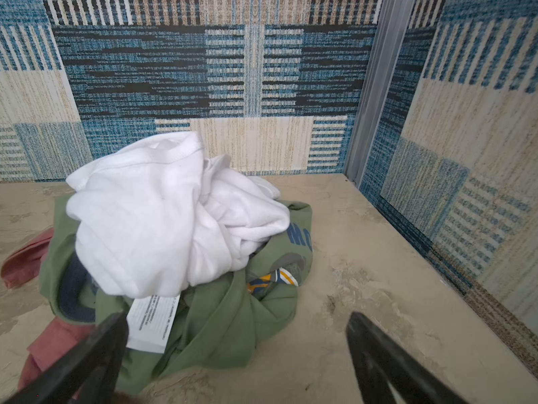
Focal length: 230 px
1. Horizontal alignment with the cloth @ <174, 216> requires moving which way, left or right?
Left!
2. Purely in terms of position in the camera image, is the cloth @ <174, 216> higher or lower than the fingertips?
Higher
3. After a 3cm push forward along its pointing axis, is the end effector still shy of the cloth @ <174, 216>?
yes
